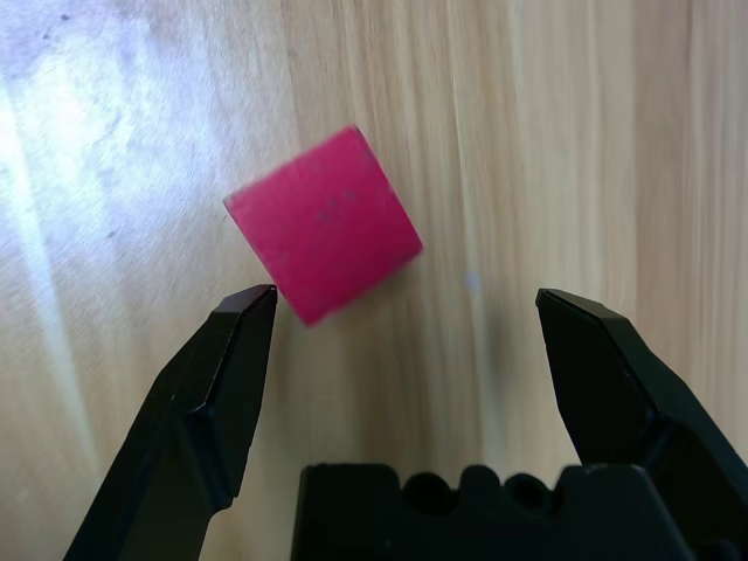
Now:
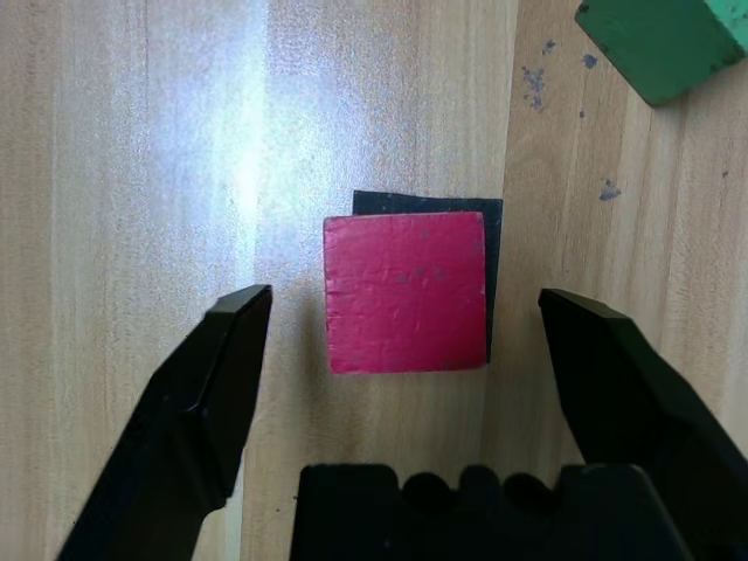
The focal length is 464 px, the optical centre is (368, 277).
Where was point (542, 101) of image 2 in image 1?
out of view
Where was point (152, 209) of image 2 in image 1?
out of view
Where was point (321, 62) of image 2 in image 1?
out of view
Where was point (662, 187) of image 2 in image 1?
out of view
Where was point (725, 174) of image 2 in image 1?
out of view
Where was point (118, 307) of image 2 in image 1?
out of view
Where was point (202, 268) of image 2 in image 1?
out of view
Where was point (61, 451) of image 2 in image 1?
out of view
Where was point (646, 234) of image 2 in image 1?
out of view
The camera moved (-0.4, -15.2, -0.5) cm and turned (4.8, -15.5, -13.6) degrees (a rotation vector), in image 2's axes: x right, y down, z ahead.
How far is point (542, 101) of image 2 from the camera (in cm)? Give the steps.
Match in image 1: out of view, so can't triangulate
Estimated depth: about 15.2 cm
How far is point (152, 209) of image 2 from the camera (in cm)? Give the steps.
Match in image 1: out of view, so can't triangulate
Estimated depth: about 15.7 cm
